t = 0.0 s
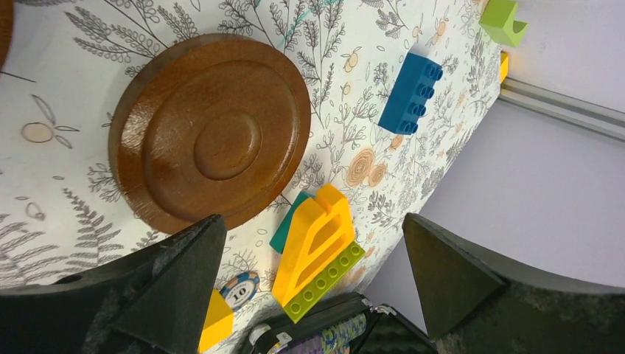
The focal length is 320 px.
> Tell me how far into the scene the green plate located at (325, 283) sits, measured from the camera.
around 29.8 centimeters
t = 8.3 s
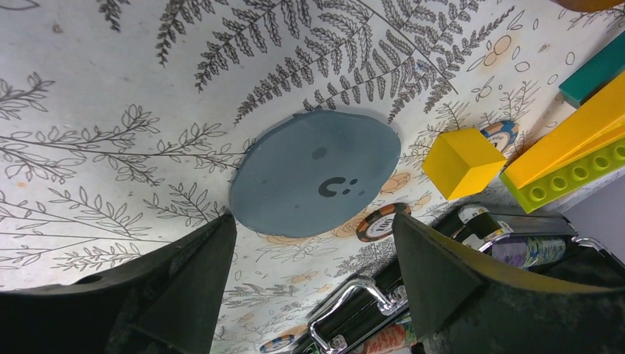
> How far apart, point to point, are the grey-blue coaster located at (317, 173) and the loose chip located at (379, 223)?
around 8.1 centimeters
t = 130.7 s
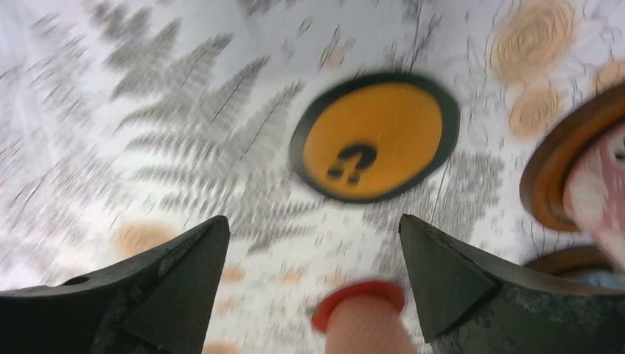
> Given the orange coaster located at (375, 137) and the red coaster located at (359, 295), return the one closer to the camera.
the orange coaster
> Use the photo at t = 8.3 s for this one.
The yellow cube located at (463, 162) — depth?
around 15.1 centimeters
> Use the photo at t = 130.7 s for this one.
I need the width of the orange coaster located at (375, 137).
around 8.6 centimeters
